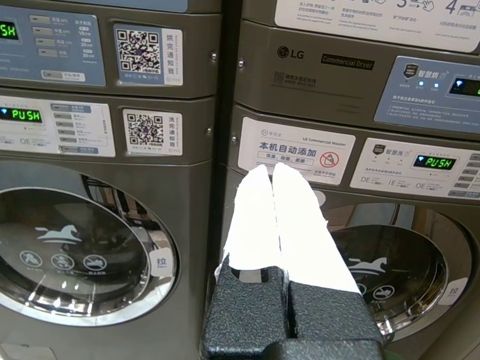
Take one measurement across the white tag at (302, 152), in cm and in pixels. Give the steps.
Actual span ~ 18.7 cm
Opposite edges: (240, 143), (347, 160)
Apparent span = sqrt((347 - 240)**2 + (160 - 143)**2) = 108 px
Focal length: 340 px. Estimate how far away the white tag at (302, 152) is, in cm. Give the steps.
Distance = focal length * actual span / apparent span = 340 * 18.7 / 108 = 58.9 cm
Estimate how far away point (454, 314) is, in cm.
90.8
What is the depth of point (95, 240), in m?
0.771
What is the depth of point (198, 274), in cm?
87.0
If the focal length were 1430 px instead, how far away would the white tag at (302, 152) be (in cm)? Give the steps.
Distance = focal length * actual span / apparent span = 1430 * 18.7 / 108 = 247.6 cm
